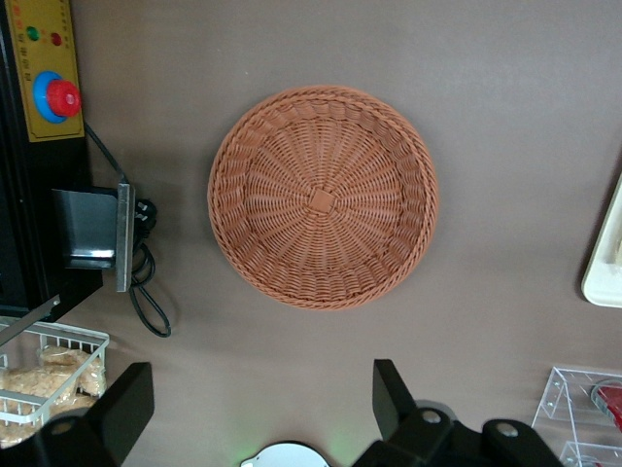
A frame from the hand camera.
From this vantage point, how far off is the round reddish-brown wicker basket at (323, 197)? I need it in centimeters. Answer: Somewhere near 51.5 cm.
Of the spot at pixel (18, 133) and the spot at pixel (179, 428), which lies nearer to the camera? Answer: The spot at pixel (18, 133), it seems.
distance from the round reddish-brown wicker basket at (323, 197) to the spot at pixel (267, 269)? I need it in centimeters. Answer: It's about 13.0 cm.
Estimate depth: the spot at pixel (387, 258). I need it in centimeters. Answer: It's about 52.3 cm away.
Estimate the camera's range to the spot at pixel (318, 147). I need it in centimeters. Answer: 49.6 cm.
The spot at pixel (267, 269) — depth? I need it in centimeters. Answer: Looks like 54.1 cm.
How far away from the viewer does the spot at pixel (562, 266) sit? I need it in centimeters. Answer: Somewhere near 54.3 cm.
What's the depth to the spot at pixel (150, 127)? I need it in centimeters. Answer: Somewhere near 51.8 cm.
